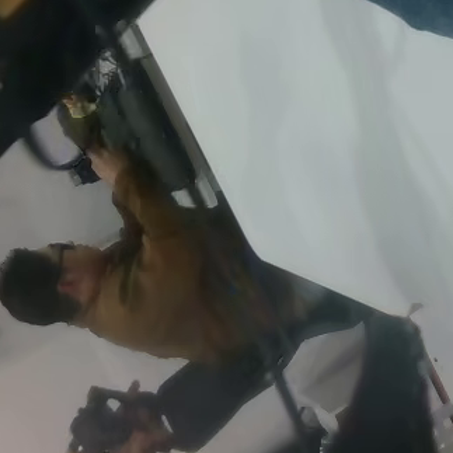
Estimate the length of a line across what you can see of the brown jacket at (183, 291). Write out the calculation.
Physical span ~ 42.2 cm
Edge pixels: (149, 353), (222, 221)
Span in pixels = sqrt((222 - 149)**2 + (353 - 221)**2) = 151 px
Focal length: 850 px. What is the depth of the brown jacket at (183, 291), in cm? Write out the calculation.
Depth = focal length * physical span / span in pixels = 850 * 42.2 / 151 = 237.5 cm
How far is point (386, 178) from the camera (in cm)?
53.4
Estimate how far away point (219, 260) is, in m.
2.24
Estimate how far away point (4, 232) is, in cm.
269.7
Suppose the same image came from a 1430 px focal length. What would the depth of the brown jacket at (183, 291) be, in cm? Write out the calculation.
Depth = focal length * physical span / span in pixels = 1430 * 42.2 / 151 = 399.6 cm
